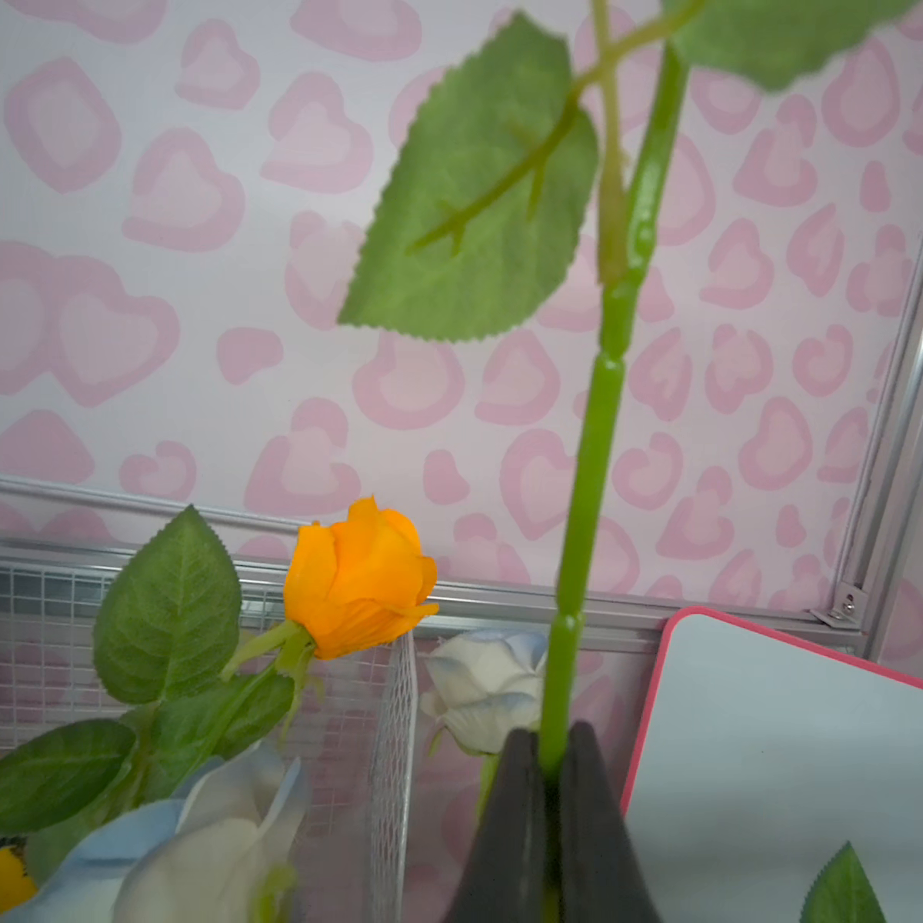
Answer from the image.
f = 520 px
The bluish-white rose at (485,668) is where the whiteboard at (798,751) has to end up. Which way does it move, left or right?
Left

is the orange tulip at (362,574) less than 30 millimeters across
Nope

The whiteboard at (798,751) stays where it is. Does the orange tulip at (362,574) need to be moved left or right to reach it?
Right

